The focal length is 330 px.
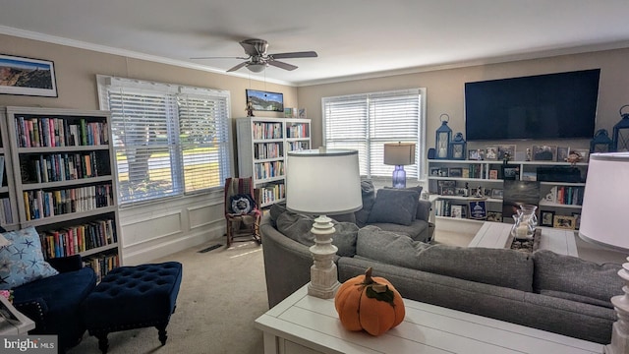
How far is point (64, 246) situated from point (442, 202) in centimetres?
455

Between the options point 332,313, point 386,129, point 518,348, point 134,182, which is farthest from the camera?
point 386,129

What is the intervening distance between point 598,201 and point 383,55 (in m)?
3.46

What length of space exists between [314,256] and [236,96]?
3904mm

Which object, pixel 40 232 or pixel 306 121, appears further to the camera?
pixel 306 121

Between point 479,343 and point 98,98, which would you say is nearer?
point 479,343

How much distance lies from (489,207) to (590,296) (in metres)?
3.68

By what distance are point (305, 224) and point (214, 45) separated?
7.60 feet

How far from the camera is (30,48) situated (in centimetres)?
291

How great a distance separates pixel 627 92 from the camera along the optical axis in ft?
12.3

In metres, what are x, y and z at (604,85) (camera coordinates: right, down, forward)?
(3.42, -1.08, 3.84)

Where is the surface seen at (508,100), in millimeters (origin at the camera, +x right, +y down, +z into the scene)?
(2567, -1007, 4320)

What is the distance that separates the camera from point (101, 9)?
2377 mm

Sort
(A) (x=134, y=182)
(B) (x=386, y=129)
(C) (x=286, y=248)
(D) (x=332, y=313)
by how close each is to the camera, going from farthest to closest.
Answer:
(B) (x=386, y=129) > (A) (x=134, y=182) > (C) (x=286, y=248) > (D) (x=332, y=313)

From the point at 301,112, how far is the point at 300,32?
300cm

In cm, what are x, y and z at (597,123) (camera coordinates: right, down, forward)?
(341, -65, 394)

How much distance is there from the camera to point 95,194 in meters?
3.11

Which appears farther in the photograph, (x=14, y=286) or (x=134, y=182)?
(x=134, y=182)

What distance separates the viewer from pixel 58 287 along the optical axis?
221 cm

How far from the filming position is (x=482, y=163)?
4.46 m

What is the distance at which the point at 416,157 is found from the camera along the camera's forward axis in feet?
16.8

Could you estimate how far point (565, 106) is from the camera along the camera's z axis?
400 centimetres

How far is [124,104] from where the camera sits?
3.58 metres
